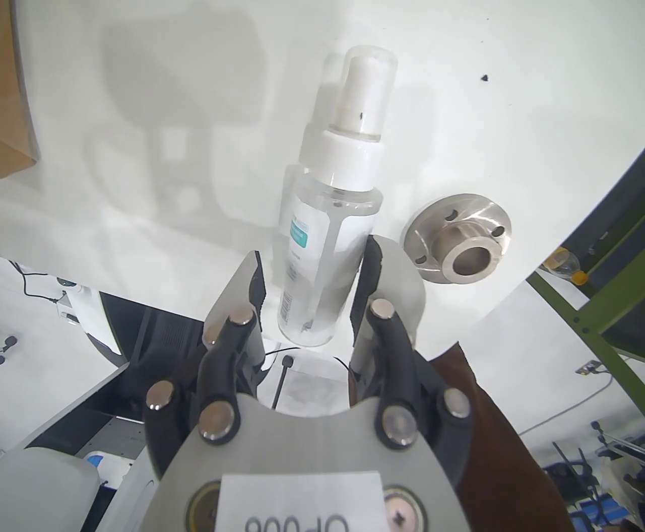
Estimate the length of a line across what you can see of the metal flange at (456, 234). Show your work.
Physical size ≈ 4.9 cm
Edge pixels: (436, 201), (484, 278)
Size in pixels = √((484 - 436)² + (278 - 201)²) = 91 px
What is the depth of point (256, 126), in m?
0.12
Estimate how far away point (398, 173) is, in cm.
12.2
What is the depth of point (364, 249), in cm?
11.2
